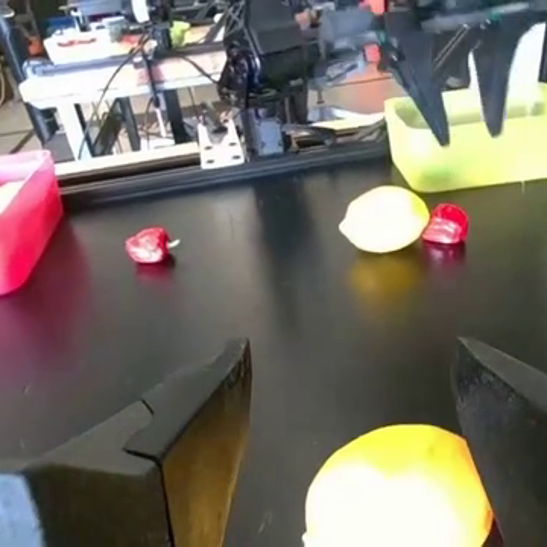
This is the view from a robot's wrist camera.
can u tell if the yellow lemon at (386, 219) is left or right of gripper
right
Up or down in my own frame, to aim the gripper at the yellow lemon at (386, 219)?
down
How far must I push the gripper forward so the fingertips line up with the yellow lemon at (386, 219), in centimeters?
28.1
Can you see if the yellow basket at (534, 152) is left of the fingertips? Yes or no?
no
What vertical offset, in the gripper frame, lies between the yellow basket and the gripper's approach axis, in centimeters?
0.7 up
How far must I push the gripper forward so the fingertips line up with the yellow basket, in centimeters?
39.1
